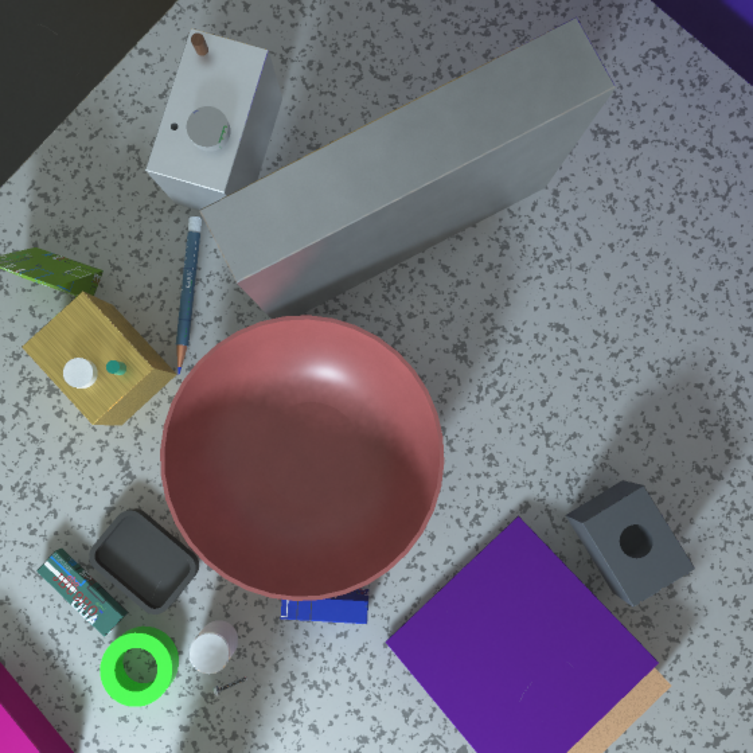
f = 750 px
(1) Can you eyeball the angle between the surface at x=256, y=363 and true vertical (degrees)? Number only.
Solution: 39
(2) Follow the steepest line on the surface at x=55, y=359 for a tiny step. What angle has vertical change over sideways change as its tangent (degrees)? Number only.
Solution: 0
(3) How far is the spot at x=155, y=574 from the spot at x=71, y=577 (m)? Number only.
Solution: 0.061
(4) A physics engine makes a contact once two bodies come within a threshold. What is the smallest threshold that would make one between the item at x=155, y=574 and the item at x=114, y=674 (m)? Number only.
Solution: 0.013
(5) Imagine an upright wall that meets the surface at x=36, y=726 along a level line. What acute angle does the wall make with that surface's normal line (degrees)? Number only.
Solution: 90
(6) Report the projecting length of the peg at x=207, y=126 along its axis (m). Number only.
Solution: 0.009
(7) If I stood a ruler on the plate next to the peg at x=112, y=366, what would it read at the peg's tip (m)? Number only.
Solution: 0.015
